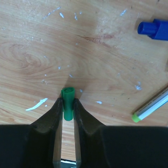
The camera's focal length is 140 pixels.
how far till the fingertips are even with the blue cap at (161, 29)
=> 0.9 centimetres
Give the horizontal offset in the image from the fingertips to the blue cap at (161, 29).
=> Right 7.2 centimetres
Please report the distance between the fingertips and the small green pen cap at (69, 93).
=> 1.8 centimetres
